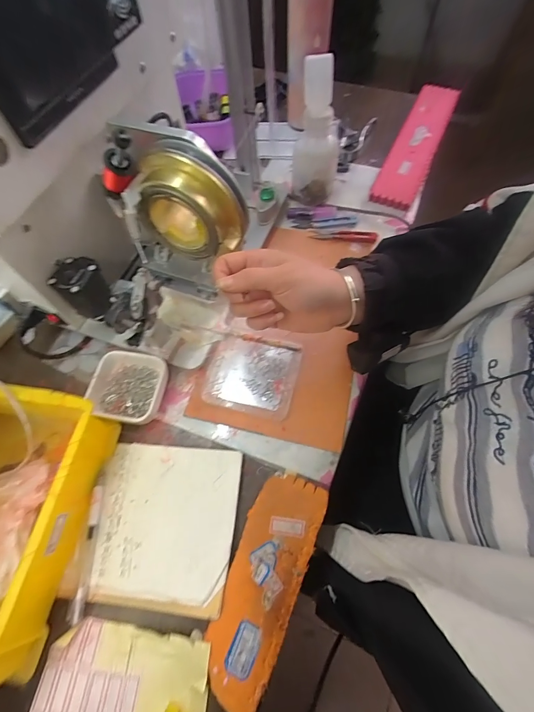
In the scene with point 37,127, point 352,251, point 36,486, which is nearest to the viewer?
point 37,127

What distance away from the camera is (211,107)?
631 millimetres

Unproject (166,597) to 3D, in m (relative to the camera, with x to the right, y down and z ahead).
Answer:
(-0.094, 0.225, 0.313)

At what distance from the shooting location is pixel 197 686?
28.6 cm

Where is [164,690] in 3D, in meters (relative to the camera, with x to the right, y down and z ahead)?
(-0.089, 0.289, 0.289)

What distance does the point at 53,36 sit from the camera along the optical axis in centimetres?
26.1

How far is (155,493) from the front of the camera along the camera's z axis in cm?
35.7

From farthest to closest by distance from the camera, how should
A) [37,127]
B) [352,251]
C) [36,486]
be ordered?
1. [352,251]
2. [36,486]
3. [37,127]

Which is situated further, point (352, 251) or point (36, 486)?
point (352, 251)

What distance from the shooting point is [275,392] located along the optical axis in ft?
1.330

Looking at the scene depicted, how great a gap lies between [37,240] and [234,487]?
33.0cm

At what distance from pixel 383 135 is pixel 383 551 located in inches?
27.19

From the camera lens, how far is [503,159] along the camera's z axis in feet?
5.664

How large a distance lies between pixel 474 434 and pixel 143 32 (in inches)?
19.32

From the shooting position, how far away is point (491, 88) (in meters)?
1.525

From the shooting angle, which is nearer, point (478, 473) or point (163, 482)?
point (478, 473)

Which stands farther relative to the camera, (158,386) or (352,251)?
(352,251)

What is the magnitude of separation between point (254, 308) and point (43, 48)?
0.257 m

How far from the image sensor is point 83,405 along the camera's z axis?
0.332m

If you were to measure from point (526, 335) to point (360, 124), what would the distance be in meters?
0.550

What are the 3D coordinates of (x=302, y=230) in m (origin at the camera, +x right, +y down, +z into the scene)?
(0.055, -0.195, 0.523)

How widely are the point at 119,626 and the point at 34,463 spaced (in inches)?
7.23

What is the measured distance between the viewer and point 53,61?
0.267 meters
